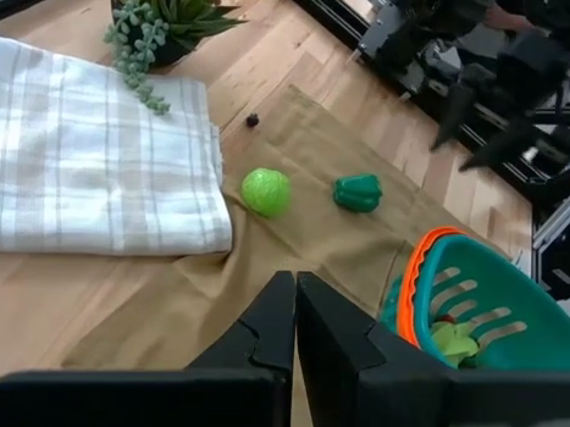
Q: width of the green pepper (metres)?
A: 0.055
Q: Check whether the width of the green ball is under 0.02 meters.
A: no
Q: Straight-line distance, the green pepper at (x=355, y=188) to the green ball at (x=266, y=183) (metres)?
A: 0.123
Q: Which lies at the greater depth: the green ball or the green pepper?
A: green pepper
